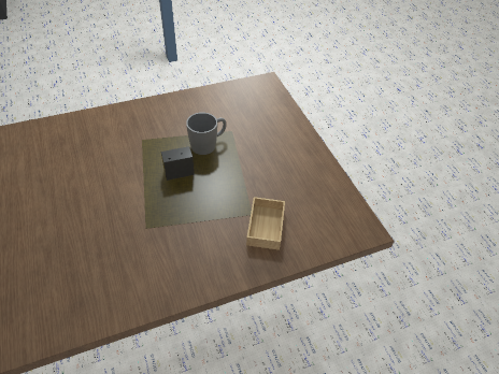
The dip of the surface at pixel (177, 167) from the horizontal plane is 90 deg.
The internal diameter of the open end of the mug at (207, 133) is 7.4 cm.
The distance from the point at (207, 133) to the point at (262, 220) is 26.6 cm.
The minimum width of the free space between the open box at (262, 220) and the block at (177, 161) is 17.8 cm.
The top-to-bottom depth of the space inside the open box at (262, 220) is 3.0 cm.
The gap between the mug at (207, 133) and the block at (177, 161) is 3.5 cm.
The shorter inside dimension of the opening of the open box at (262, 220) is 6.8 cm.
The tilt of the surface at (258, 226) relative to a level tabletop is 0 deg.
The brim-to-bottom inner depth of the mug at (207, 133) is 8.2 cm.
